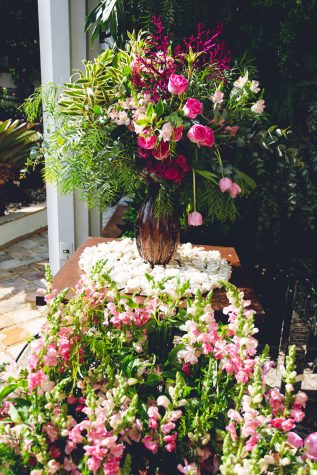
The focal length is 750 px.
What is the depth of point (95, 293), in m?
2.117
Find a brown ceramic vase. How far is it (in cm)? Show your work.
Location: (156, 231)
Edges: (150, 184), (160, 264)
Span in pixels = √((160 - 150)² + (264 - 184)²) = 81 px
Actual span ≈ 29.5 cm
Depth = focal length · actual span / span in pixels = 750 · 29.5 / 81 = 273.1 cm
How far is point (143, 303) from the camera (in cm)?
221.2
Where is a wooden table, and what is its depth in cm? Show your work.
Location: (218, 299)
Edges: (60, 269), (248, 283)
Span in pixels = √((248 - 60)² + (283 - 269)²) = 189 px
Actual span ≈ 69.2 cm
Depth = focal length · actual span / span in pixels = 750 · 69.2 / 189 = 274.6 cm
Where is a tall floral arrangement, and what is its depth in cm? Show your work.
Location: (162, 126)
Edges: (30, 108), (286, 132)
Span in pixels = √((286 - 30)² + (132 - 108)²) = 257 px
Actual span ≈ 89.8 cm
Depth = focal length · actual span / span in pixels = 750 · 89.8 / 257 = 262.1 cm
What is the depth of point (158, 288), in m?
2.188
